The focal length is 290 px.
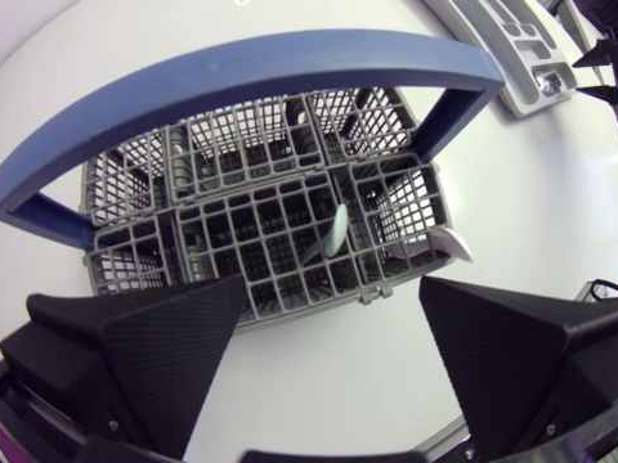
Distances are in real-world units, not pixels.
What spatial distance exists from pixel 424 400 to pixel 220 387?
0.212 meters

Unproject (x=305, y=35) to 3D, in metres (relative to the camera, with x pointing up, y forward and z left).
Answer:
(0.050, 0.062, 0.002)

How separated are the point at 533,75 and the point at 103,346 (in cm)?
58.0

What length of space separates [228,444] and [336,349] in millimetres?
161

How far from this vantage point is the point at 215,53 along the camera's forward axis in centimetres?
5.8

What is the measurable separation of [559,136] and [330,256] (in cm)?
47.5

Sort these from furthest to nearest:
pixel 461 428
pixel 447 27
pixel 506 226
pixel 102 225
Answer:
pixel 447 27 > pixel 506 226 > pixel 461 428 > pixel 102 225

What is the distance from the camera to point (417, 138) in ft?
0.520

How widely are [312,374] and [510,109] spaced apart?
1.404 feet

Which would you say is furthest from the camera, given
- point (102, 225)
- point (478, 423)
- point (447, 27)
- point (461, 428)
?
point (447, 27)

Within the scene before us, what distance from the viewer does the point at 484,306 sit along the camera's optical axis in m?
0.063

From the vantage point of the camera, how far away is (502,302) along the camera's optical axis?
0.057 meters

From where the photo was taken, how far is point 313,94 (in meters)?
0.173

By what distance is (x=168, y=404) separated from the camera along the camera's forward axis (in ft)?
0.186

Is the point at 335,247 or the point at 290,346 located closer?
the point at 335,247

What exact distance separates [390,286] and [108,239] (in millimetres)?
168

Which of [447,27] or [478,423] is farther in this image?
[447,27]

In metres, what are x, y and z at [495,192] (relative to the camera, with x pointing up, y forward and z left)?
(0.045, 0.304, -0.228)

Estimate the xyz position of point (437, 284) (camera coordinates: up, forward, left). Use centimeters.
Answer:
(-1.8, 8.9, -4.2)

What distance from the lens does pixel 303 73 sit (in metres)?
0.061

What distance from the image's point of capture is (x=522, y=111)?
0.294 meters

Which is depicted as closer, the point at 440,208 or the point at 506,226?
the point at 440,208

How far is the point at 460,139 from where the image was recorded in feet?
1.017
